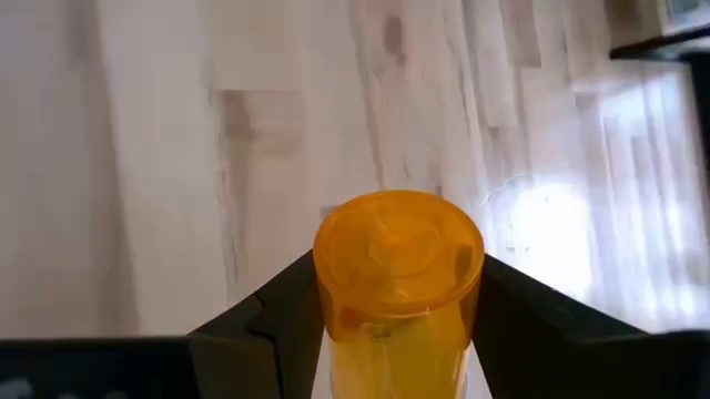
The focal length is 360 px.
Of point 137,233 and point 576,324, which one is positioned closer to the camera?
point 576,324

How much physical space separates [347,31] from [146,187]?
0.135 m

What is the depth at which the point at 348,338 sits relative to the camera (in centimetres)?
8.4

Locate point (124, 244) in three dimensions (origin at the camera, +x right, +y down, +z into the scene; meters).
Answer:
(-0.097, 0.019, 0.146)

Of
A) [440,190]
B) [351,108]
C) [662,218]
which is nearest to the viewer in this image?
[351,108]

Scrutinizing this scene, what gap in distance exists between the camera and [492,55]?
26.6 centimetres

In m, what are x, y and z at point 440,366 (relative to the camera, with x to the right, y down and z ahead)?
(0.019, 0.040, 0.086)

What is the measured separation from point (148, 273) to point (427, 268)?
4.94 inches

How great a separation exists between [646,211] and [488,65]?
247mm

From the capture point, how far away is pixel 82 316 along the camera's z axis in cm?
13.7

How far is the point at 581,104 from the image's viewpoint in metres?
0.320

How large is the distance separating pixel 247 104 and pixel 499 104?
183mm

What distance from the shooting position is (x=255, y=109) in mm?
176

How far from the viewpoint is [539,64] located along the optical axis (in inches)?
11.58

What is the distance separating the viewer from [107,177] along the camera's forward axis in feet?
0.474

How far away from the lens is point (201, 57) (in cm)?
16.6

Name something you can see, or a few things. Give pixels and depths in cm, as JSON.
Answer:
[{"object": "orange medicine bottle", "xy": [396, 276], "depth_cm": 7.9}]

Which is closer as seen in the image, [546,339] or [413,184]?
[546,339]
